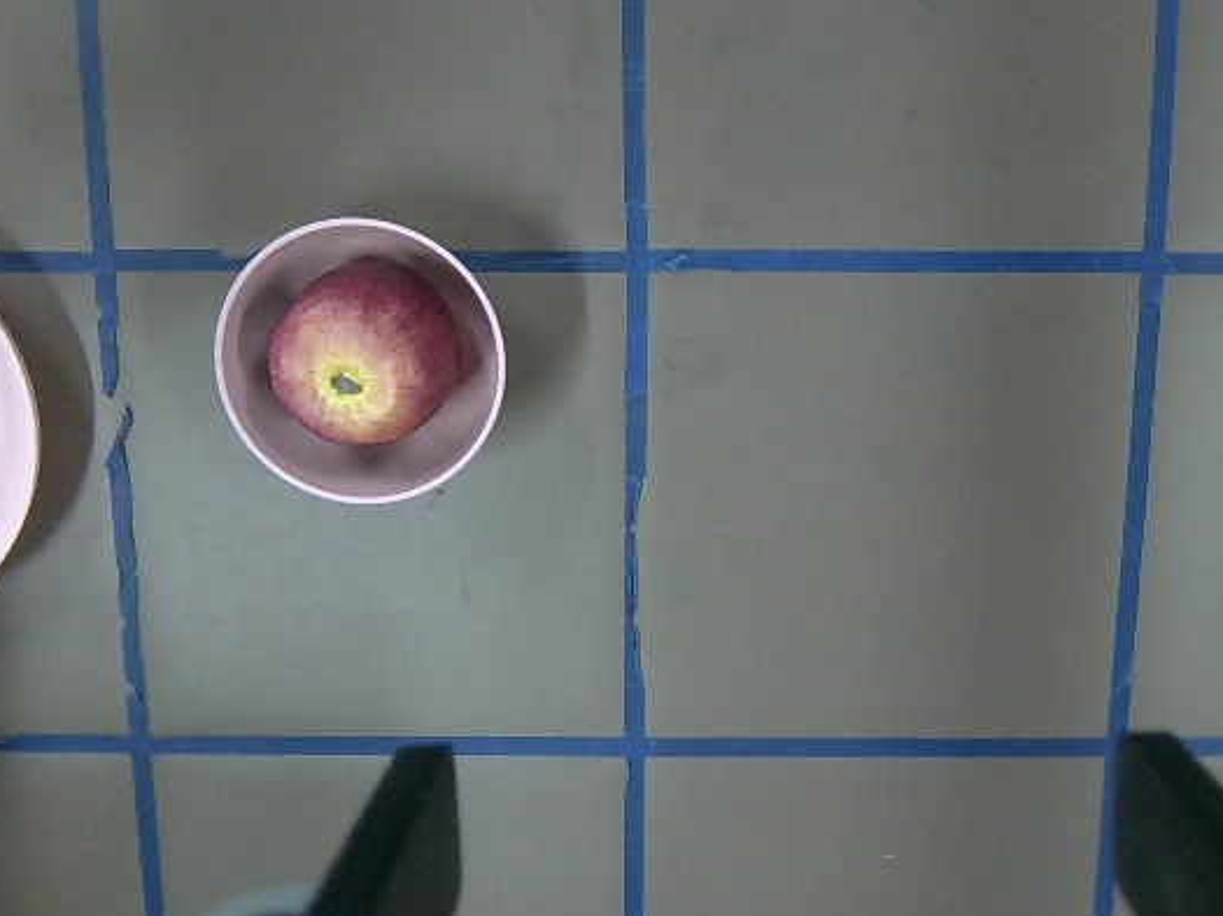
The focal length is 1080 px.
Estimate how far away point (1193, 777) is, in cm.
13.1
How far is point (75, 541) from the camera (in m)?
0.52
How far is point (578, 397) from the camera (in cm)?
50.9
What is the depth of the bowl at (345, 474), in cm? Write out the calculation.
Physical size ≈ 12.1 cm
Edge pixels: (215, 360), (504, 360)
Size in the image = 504 - 215 = 289 px
Depth = focal length · physical size / size in the image = 1080 · 12.1 / 289 = 45.2 cm
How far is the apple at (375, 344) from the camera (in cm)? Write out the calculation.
Physical size ≈ 7.7 cm
Edge pixels: (299, 421), (431, 289)
Size in the image = √((431 - 299)² + (421 - 289)²) = 187 px
Depth = focal length · physical size / size in the image = 1080 · 7.7 / 187 = 44.5 cm
